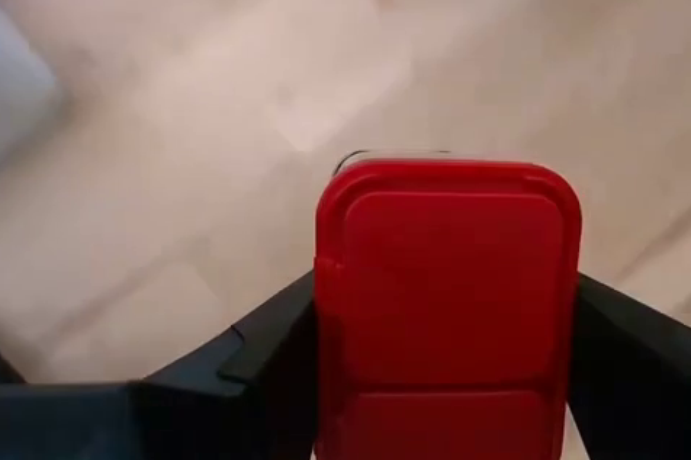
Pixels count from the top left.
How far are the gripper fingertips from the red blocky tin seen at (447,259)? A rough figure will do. 3 centimetres
